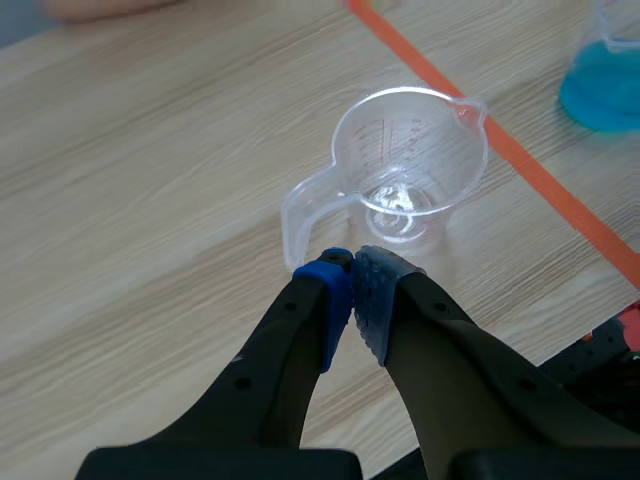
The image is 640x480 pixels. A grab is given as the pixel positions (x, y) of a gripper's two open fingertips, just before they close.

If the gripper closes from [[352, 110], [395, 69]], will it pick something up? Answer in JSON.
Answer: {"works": false, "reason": "misses"}

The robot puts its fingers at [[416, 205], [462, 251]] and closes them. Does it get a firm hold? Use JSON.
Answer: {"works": true}

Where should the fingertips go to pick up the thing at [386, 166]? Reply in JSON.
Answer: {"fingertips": [[302, 169], [388, 179]]}

